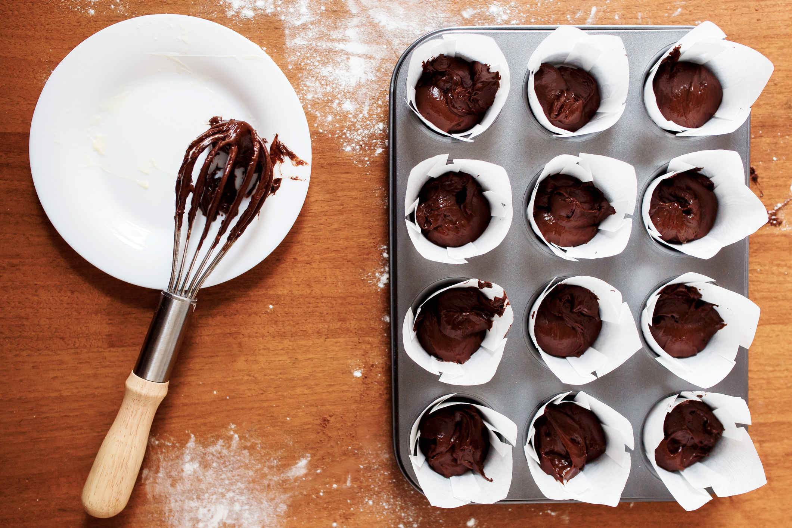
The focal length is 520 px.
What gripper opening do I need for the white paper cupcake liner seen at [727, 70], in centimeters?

I'd estimate 8.7 centimeters.

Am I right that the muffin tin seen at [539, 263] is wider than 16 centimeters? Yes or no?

Yes.

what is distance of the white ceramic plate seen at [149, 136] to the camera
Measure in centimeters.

38.9 centimeters from the camera.

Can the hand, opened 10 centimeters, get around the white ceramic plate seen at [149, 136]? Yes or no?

No.

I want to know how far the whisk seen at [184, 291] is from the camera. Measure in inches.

Roughly 14.9 inches.

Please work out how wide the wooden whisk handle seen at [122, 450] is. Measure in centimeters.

Around 3.1 centimeters across.

